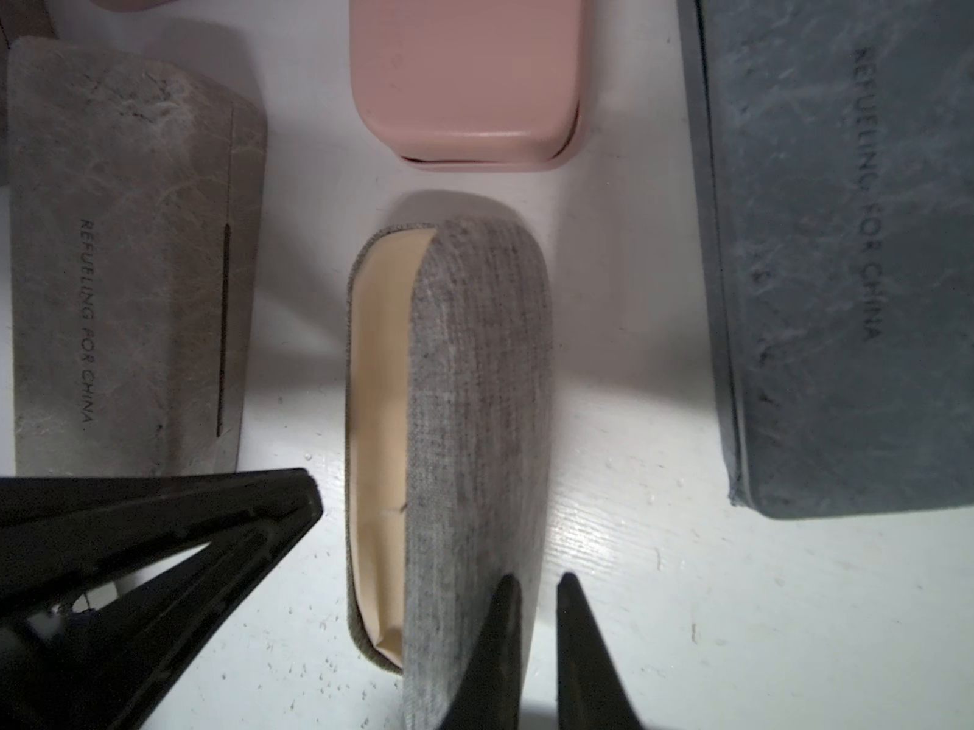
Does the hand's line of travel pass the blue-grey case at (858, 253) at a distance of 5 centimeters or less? no
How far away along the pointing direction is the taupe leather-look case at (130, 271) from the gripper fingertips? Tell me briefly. 6.8 centimeters more.
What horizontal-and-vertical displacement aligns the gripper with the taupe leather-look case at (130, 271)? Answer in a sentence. You'd go 13.3 centimeters left and 5.3 centimeters up.
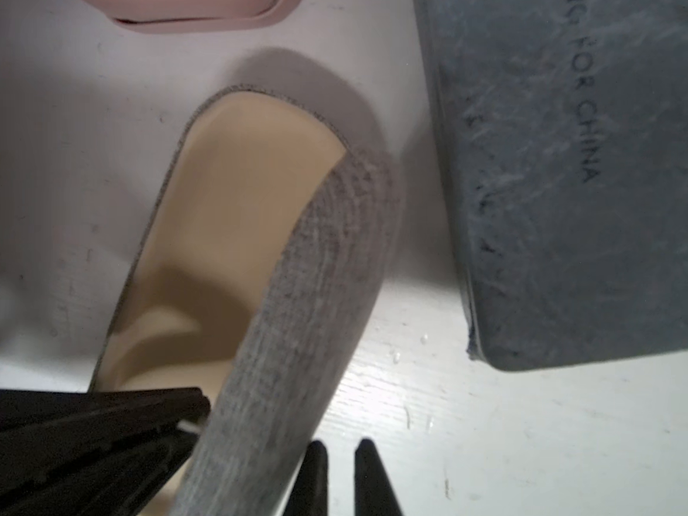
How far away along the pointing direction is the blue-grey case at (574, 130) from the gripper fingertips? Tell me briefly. 3.8 centimeters more.
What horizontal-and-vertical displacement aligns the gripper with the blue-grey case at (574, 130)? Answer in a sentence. You'd go 6.0 centimeters right and 6.6 centimeters up.
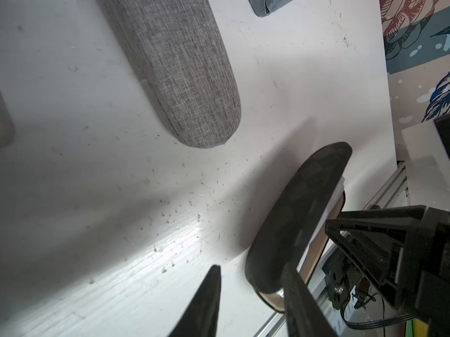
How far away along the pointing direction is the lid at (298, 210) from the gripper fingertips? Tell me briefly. 6.4 centimeters more.
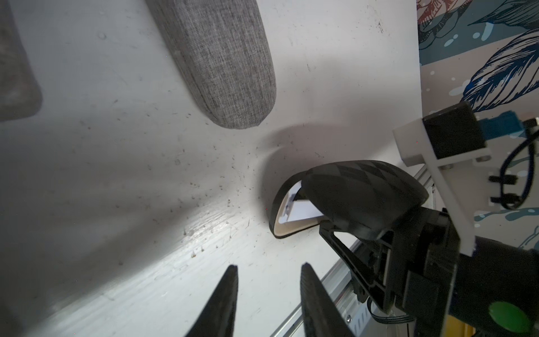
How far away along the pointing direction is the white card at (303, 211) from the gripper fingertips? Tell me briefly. 8.9 centimeters more.
